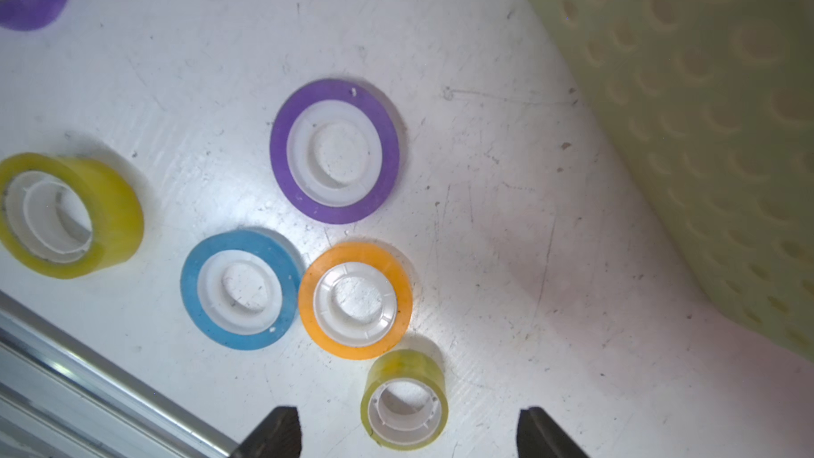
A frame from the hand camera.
Relative to my fingertips, how far to the side is the tape at (72, 213)?
Options: left: 161 mm | right: 161 mm
left: 161 mm
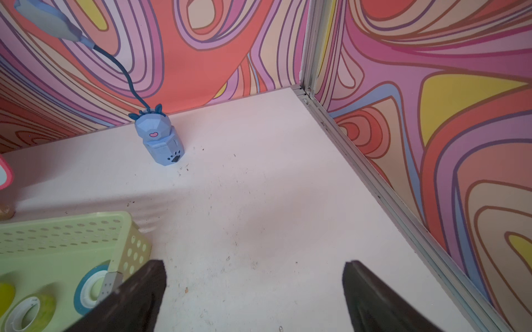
Relative to my fingertips, how far to the side is the tape at (43, 301)?
Options: right: 277 mm | left: 277 mm
left: 277 mm
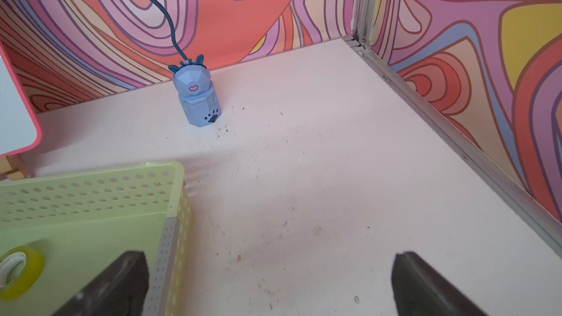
Relative to my fingertips, how far to the side is the tape at (23, 258)?
Options: left: 308 mm | right: 308 mm
left: 308 mm
